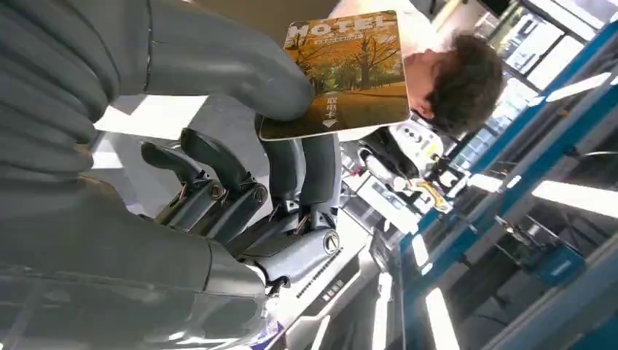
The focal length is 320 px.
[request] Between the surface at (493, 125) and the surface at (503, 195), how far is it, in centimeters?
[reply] 258.5 centimeters
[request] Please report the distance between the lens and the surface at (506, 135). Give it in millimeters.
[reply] 5645 millimeters
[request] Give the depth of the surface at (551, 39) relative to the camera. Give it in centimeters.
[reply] 508.0 centimeters
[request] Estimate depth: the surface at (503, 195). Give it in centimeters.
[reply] 381.6 centimeters
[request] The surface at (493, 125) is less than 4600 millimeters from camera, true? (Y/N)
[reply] N
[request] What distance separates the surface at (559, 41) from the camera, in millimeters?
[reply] 5055 millimeters
